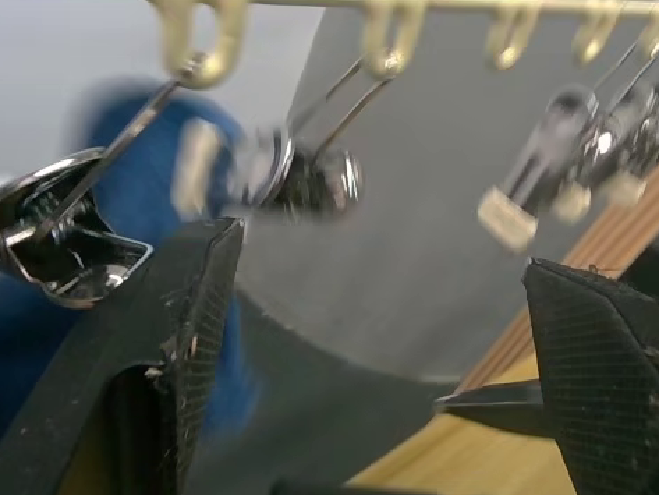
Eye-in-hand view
the point at column 138, row 307 z-depth (centimetres) = 7.1
distance from camera to the point at column 642, row 359 (centimetres) = 7.0
the point at column 629, row 438 depth from viewpoint (centimetres) = 7.2
distance the point at column 612, row 427 to the point at column 626, row 343 (centimetres) = 1.2
the point at column 626, row 343 depth (from camera) (centimetres) = 7.4
the point at column 642, row 413 z distance from camera (centimetres) = 6.9
the point at column 629, row 438 / the point at column 642, row 413 distance (centimetres) = 0.5
the point at column 573, row 439 distance from viewpoint (centimetres) = 8.6
